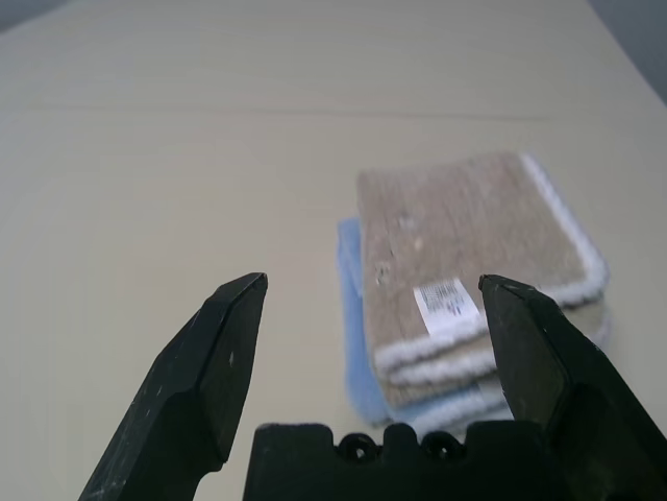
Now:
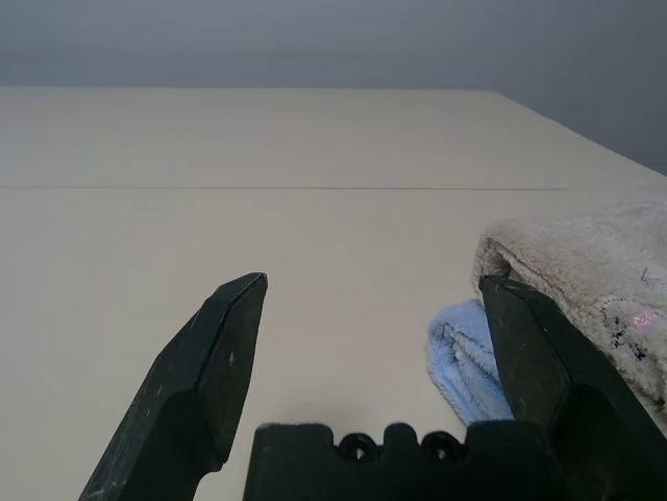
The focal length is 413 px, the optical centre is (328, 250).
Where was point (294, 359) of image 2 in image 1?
[299, 253]
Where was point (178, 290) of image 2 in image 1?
[243, 204]
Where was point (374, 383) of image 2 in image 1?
[339, 272]
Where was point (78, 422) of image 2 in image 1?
[186, 269]
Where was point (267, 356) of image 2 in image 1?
[284, 250]
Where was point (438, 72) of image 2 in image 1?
out of view
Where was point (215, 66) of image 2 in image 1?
out of view
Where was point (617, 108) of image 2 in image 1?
out of view
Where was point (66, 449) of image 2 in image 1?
[180, 280]
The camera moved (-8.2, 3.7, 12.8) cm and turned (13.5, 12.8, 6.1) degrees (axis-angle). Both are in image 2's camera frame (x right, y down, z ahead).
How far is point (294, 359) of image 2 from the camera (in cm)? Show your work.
In image 1: (299, 253)
Lens distortion: small
Corrected for the turn = (299, 253) rotated by (-13.5, -12.8, -6.1) degrees = (206, 363)
Shift in x = 206 - 294 = -88 px
Pixels from centre = 206 - 328 = -122 px
Depth = (focal length · move right - pixels from centre · move ahead) / shift = (413 · (-8.2) - (-122) · 12.8) / (-88) = (-3386.6 - (-1561.6)) / (-88) = -1825 / (-88) = 20.7 cm
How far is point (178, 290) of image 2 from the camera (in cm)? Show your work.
In image 1: (243, 204)
Lens distortion: small
Corrected for the turn = (243, 204) rotated by (-13.5, -12.8, -6.1) degrees = (140, 318)
Shift in x = 140 - 178 = -38 px
Pixels from centre = 140 - 328 = -188 px
Depth = (focal length · move right - pixels from centre · move ahead) / shift = (413 · (-8.2) - (-188) · 12.8) / (-38) = (-3386.6 - (-2406.4)) / (-38) = -980.2 / (-38) = 25.8 cm
